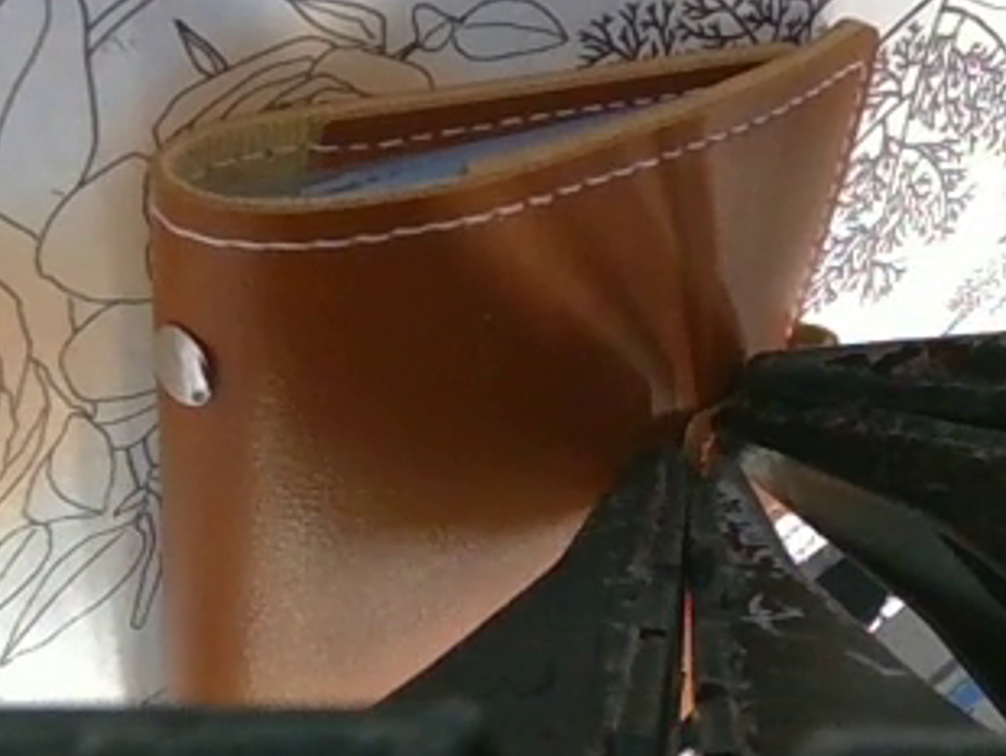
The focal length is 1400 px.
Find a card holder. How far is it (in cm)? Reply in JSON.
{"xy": [478, 274], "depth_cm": 11.7}
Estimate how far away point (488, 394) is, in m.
0.126
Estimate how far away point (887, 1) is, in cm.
15.6
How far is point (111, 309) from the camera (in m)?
0.116
